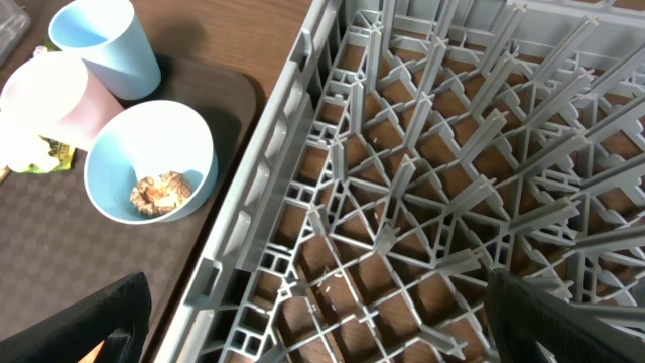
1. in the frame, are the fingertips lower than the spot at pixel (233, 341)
no
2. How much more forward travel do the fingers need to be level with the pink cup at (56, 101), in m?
0.207 m
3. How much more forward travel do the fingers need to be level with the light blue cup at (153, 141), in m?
0.244 m
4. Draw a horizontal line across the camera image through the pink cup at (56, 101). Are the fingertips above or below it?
below
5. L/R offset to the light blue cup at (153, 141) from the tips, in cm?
17.0 cm left
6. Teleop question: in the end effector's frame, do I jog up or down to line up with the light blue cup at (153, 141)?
down
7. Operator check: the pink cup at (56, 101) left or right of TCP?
left
